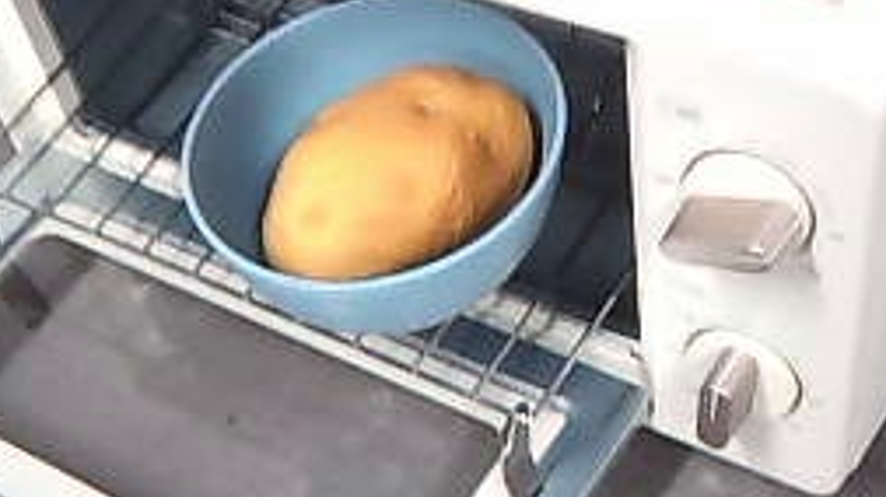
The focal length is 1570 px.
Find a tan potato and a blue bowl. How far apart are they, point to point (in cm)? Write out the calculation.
Tan potato: pixel (414, 162), depth ~ 47.2 cm
Blue bowl: pixel (344, 47), depth ~ 51.0 cm
Difference across the image ~ 4.9 cm
Depth difference = 51.0 - 47.2 = 3.8 cm
Total distance = sqrt(difference across the image**2 + depth difference**2) = sqrt(4.9**2 + 3.8**2) = 6.2 cm
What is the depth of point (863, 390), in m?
0.470
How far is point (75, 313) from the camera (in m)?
0.658
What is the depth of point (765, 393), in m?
0.475
